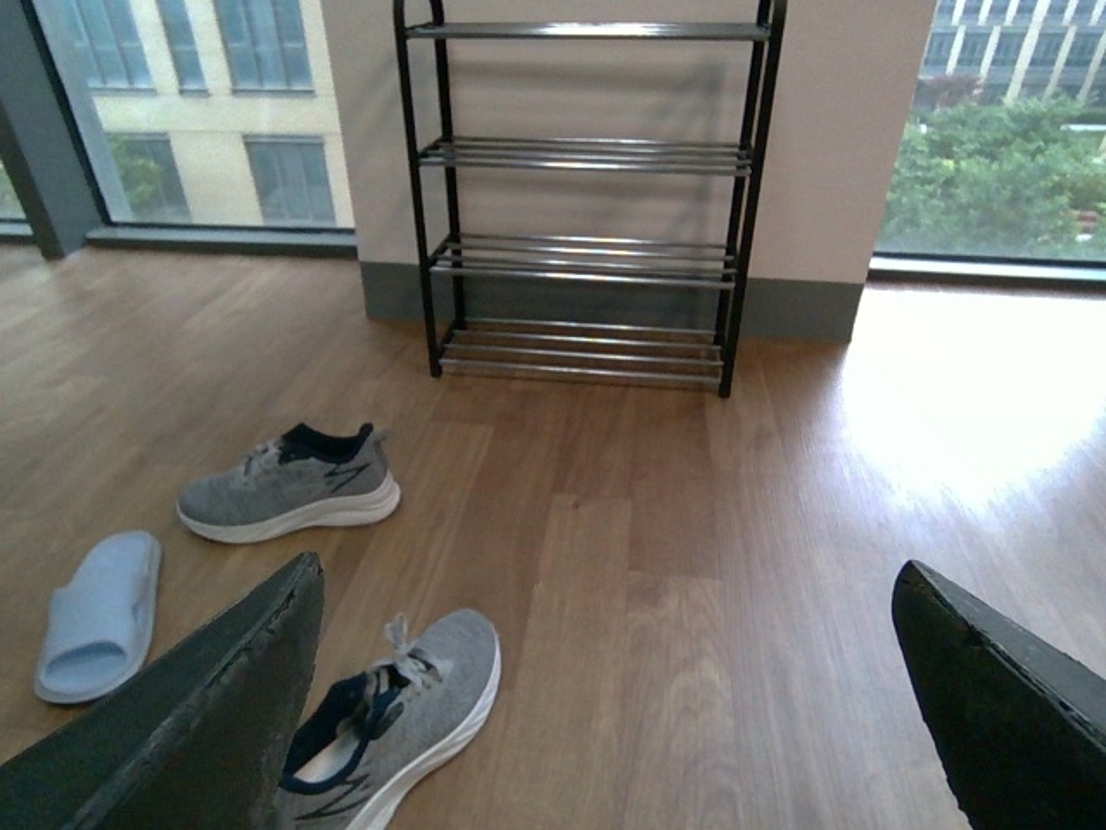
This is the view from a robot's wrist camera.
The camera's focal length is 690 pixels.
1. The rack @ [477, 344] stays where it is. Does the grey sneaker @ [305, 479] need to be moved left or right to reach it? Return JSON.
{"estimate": "right"}
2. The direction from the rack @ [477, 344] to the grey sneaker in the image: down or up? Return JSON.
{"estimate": "down"}
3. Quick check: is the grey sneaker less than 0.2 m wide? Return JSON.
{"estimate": true}
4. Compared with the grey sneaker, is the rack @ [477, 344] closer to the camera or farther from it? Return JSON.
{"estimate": "farther"}
